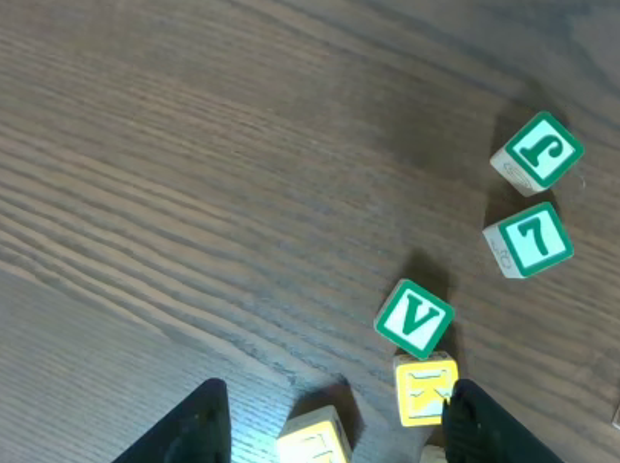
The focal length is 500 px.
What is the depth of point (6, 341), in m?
0.29
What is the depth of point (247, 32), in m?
0.30
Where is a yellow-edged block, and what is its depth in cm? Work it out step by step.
Position in the image: (426, 378)
Edge pixels: (425, 362), (430, 424)
Span in pixels = √((430 − 425)² + (424 − 362)²) = 62 px
Physical span ≈ 3.0 cm
Depth = focal length × physical span ÷ span in pixels = 500 × 3.0 ÷ 62 = 24.2 cm
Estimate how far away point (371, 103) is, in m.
0.29
